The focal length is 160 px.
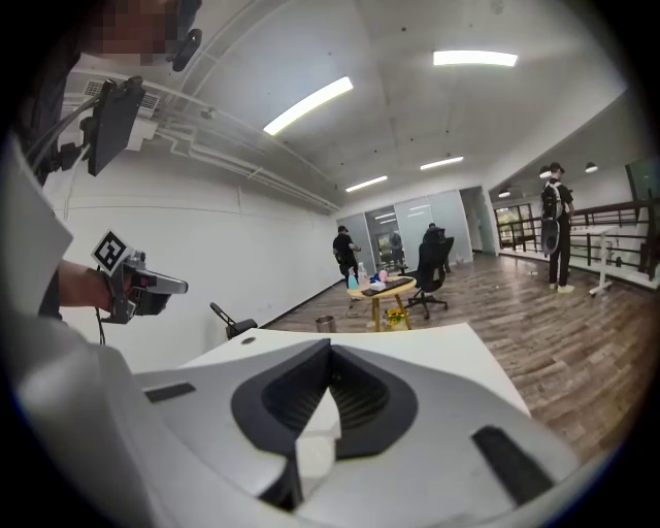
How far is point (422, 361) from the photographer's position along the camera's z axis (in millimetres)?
303

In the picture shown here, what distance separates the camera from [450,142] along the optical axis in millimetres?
3288

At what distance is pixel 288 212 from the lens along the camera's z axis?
387.5 centimetres

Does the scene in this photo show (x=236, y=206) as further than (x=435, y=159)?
No

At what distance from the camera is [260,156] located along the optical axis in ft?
9.526

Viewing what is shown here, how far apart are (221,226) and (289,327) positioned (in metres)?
2.084

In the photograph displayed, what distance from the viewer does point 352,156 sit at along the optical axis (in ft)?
13.229

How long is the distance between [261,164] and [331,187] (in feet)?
10.254

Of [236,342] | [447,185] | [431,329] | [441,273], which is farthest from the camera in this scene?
[447,185]

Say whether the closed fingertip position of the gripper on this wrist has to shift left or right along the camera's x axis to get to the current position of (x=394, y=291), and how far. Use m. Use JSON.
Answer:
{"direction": "right", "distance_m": 0.486}

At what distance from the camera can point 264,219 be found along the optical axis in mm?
3142

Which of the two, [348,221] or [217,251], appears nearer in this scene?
[217,251]

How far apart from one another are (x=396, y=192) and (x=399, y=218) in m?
0.904

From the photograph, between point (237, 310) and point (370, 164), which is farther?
point (370, 164)

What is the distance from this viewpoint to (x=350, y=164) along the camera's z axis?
4433 millimetres

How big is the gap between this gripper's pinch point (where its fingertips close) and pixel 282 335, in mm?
603

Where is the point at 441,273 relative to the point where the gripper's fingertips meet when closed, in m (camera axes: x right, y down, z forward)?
(1.478, 0.094, 1.662)

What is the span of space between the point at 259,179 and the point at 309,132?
155.8 cm

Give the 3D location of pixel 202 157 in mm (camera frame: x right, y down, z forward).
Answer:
(-1791, -1491, 1572)

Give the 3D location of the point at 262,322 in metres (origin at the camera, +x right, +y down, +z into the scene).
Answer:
(-1.226, 1.095, 2.614)

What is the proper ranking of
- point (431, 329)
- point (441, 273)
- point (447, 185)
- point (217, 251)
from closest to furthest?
point (431, 329)
point (441, 273)
point (217, 251)
point (447, 185)

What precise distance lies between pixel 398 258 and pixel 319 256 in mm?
2720

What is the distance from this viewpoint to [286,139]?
288.9 cm

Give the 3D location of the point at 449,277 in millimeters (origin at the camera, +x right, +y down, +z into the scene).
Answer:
(2807, 360, 3106)

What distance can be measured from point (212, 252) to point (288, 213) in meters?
2.227

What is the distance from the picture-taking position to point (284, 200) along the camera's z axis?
3.819m

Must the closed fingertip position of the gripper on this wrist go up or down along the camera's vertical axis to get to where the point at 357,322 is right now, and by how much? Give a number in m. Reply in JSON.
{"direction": "down", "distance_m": 0.859}
